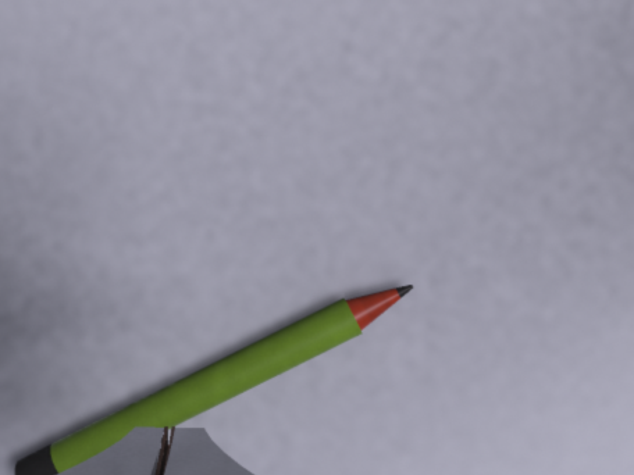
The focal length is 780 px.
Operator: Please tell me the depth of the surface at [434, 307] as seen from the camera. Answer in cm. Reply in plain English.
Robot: 24.4 centimetres, roughly.
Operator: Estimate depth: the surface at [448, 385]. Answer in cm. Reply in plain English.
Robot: I'd estimate 24.9 centimetres.
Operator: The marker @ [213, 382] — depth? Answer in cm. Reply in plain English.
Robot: Depth: 22.9 centimetres.
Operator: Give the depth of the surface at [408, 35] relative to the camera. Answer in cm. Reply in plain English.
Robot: I'd estimate 22.7 centimetres.
